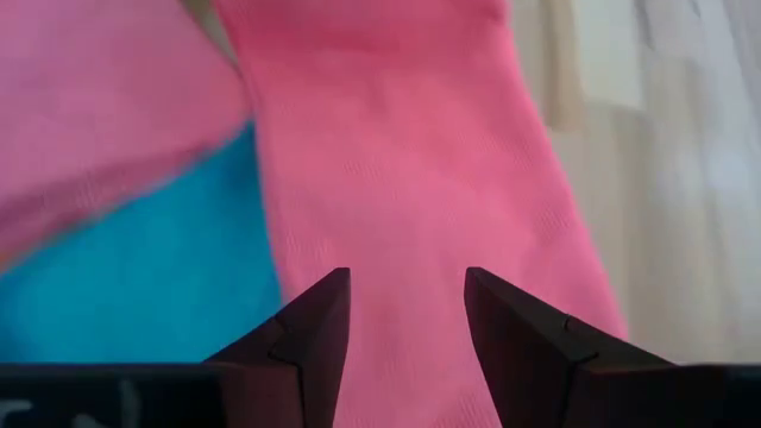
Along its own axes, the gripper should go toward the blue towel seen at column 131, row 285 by 0.099 m left and 0.016 m down.
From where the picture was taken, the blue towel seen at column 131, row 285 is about 0.139 m away.
